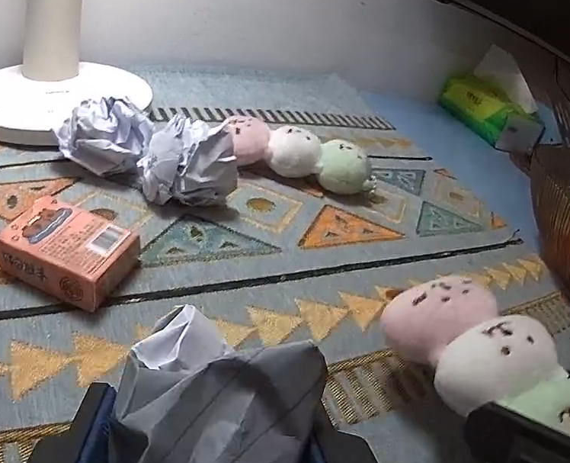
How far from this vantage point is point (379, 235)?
1.003 feet

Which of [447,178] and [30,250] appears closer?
[30,250]

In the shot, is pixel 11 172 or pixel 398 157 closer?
pixel 11 172

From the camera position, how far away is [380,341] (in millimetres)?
225

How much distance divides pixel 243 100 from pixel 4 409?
367 millimetres

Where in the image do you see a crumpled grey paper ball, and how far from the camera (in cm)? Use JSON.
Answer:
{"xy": [204, 452], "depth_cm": 8.3}

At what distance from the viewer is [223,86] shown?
1.521ft

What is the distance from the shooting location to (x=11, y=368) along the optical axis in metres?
0.152

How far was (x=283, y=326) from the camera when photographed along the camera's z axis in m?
0.214

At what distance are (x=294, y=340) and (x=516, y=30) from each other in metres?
0.526

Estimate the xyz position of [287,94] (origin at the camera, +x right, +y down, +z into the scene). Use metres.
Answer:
(0.006, -0.146, 0.491)

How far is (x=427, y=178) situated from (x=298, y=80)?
0.673 ft

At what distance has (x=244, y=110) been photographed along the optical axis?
419 mm

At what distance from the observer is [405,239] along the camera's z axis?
0.312 metres

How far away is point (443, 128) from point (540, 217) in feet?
0.874

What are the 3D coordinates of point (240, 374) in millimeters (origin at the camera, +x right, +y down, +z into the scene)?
(-9, 29, 92)

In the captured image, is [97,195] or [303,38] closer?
[97,195]

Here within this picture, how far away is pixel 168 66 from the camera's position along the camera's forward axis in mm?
460
